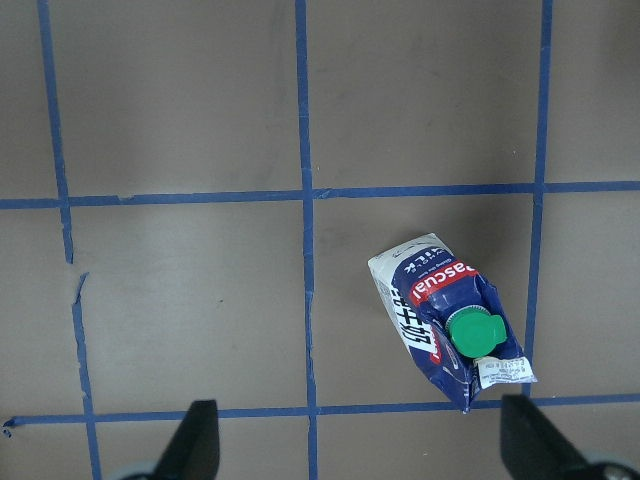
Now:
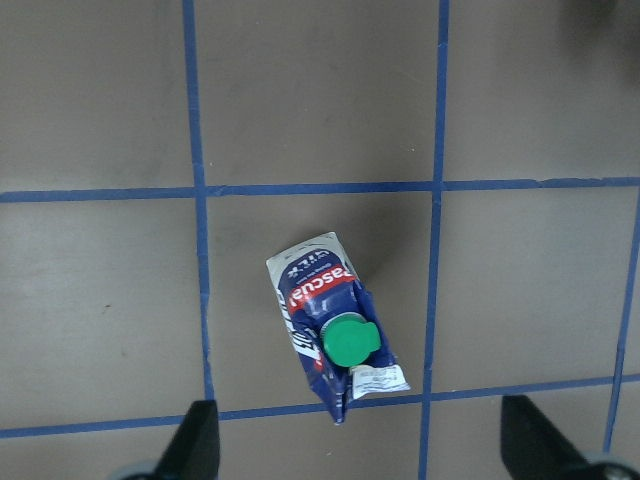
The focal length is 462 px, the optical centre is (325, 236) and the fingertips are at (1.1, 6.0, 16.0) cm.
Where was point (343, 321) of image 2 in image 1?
[468, 313]
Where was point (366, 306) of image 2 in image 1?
[491, 299]
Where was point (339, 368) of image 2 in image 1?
[465, 359]
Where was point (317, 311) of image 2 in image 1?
[441, 304]
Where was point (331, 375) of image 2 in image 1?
[456, 366]
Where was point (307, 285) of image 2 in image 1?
[430, 279]
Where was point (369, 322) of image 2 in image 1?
[495, 315]
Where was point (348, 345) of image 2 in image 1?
[475, 336]
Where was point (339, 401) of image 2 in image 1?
[466, 390]
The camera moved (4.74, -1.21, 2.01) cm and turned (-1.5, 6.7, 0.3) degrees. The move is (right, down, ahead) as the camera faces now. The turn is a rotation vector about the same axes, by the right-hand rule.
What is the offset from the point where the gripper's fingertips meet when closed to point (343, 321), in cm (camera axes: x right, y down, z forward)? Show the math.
Match in image 1: (468, 313)
Lens distortion: small
Without the rotation = (468, 313) rotated by (1.5, -6.7, -0.3) degrees = (411, 298)
Disparity in x = 411 - 343 = 68 px
Pixels from centre = 411 - 325 = 86 px
Depth = (focal length × move right - pixels from centre × move ahead) / disparity = (462 × 4.74 - 86 × 2.01) / 68 = (2189.88 - 172.86) / 68 = 2017.02 / 68 = 29.7 cm
Right of the camera = (x - centre x) × depth / focal length = (343 - 325) × 29.7 / 462 = 1.2 cm
Down from the camera = (y - centre y) × depth / focal length = (321 - 236) × 29.7 / 462 = 5.5 cm
Offset = (right, down, depth) - fingertips = (1.2, 5.5, 29.7) - (1.1, 6.0, 16.0) = (0.1, -0.5, 13.7) cm
Between the fingers? no
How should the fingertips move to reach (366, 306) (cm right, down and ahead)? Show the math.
Match in image 1: (491, 299)
Lens distortion: small
Without the rotation = (491, 299) rotated by (1.5, -6.7, -0.3) degrees = (432, 284)
Disparity in x = 432 - 366 = 66 px
Pixels from centre = 432 - 325 = 107 px
Depth = (focal length × move right - pixels from centre × move ahead) / disparity = (462 × 4.74 - 107 × 2.01) / 66 = (2189.88 - 215.07) / 66 = 1974.81 / 66 = 29.9 cm
Right of the camera = (x - centre x) × depth / focal length = (366 - 325) × 29.9 / 462 = 2.7 cm
Down from the camera = (y - centre y) × depth / focal length = (306 - 236) × 29.9 / 462 = 4.5 cm
Offset = (right, down, depth) - fingertips = (2.7, 4.5, 29.9) - (1.1, 6.0, 16.0) = (1.6, -1.5, 13.9) cm
Between the fingers? no
